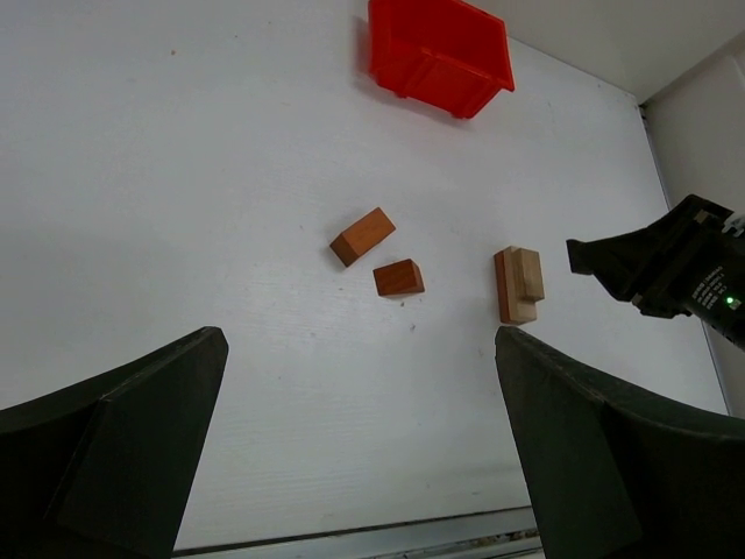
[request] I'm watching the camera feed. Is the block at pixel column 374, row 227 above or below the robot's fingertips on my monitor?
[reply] Above
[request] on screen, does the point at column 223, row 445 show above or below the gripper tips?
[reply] Below
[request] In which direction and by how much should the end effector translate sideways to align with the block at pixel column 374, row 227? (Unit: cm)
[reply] Right 0.5 cm
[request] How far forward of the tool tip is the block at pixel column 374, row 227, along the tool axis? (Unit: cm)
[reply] 25.2 cm
